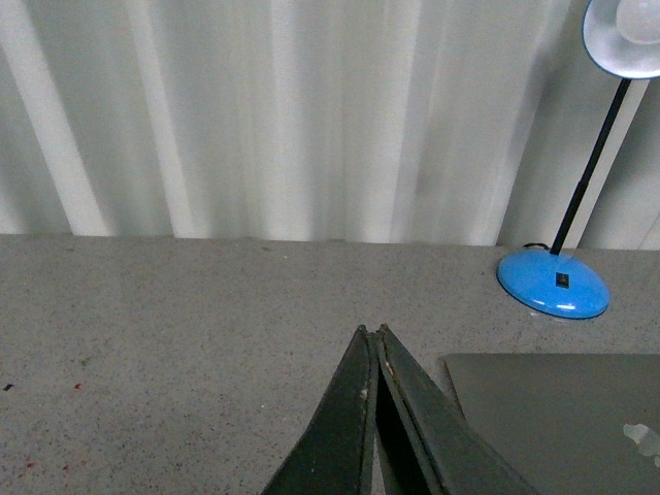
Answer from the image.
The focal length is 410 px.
Relative to the camera, the laptop seen at (563, 413) sits at a depth of 368 millimeters.
When pixel (408, 111) and pixel (244, 369) are compared by distance to the camera, the closer is pixel (244, 369).
The camera sees pixel (263, 430) at a depth of 346 millimeters.
In camera coordinates, pixel (590, 312) has a depth of 485 millimeters.
Straight-line distance, the laptop seen at (563, 413) to pixel (616, 133): 355 millimeters.
Looking through the camera, pixel (616, 133) is about 507 millimeters away.
